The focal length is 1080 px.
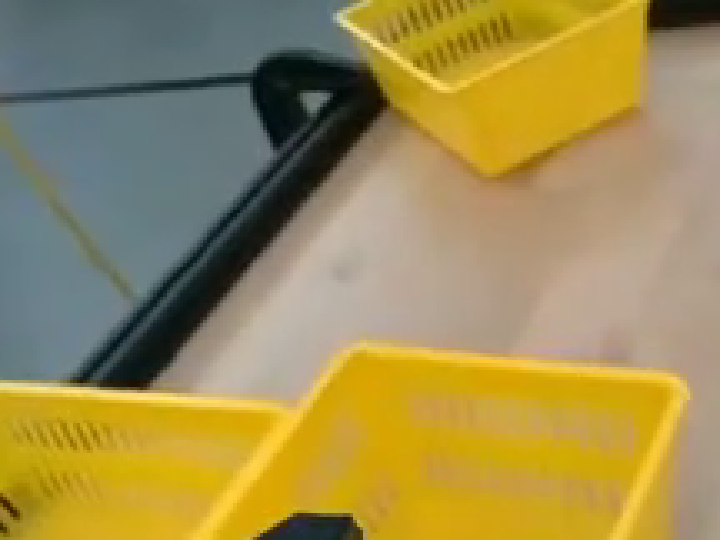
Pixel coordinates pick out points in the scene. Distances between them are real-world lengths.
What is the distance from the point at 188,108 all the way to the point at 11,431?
9.287 feet

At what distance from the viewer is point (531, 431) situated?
0.31 metres

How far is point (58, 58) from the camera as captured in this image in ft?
12.96

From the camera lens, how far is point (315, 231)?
52.9 cm

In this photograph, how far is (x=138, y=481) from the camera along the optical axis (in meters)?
0.38

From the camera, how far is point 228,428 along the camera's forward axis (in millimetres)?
341

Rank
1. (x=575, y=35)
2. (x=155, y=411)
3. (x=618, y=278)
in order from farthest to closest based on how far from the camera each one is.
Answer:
1. (x=575, y=35)
2. (x=618, y=278)
3. (x=155, y=411)

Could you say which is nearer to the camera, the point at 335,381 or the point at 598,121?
the point at 335,381

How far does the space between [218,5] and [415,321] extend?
3526 millimetres

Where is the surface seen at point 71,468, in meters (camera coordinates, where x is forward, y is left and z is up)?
(0.397, 0.100, -0.071)

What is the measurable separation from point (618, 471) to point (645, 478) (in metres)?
0.05

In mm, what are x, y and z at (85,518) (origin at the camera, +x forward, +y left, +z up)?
(400, 96, -89)

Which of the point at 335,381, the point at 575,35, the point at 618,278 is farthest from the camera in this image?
the point at 575,35

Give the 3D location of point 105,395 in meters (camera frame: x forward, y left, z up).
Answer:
(0.365, 0.081, -0.041)

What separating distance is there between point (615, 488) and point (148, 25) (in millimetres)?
3792

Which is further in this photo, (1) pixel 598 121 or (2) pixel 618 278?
(1) pixel 598 121

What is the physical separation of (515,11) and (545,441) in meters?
0.36

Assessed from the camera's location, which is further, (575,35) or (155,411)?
(575,35)

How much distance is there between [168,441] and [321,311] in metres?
0.13

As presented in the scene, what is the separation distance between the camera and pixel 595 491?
30.7 cm

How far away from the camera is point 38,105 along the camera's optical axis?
3609 mm

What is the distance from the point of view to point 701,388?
350 mm

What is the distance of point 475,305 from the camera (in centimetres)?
43.7
